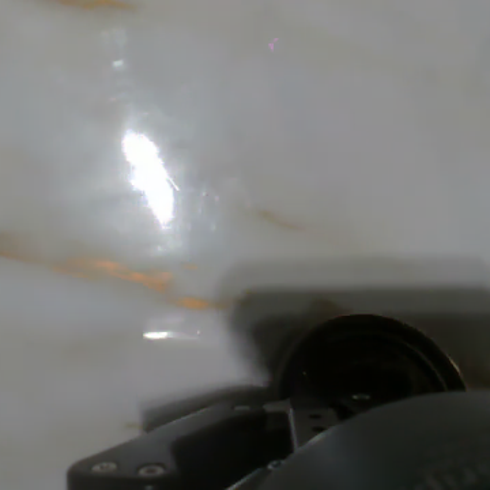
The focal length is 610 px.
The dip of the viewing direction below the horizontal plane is 85°.
